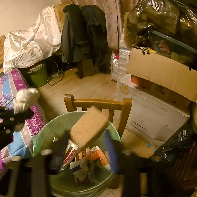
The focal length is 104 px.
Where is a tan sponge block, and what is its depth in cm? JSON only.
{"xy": [88, 127], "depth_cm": 12.1}
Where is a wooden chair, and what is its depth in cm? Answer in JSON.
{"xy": [99, 101], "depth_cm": 37.8}
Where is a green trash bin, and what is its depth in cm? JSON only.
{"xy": [46, 134], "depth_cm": 31.3}
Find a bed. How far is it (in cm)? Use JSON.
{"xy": [7, 85], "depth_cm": 64.2}
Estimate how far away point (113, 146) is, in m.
0.089
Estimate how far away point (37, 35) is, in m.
1.189
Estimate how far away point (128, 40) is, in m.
0.624
